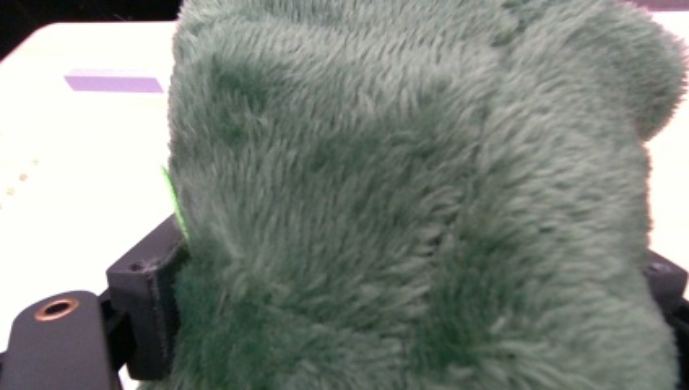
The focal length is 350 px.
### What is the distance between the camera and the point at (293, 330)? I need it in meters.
Approx. 0.065 m

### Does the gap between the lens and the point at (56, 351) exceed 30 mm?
Yes

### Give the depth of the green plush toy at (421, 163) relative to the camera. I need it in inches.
Approx. 2.4 in

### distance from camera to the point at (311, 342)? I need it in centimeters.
Approx. 6.4 cm

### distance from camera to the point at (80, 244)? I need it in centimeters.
Approx. 25.6 cm

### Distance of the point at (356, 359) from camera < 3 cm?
No

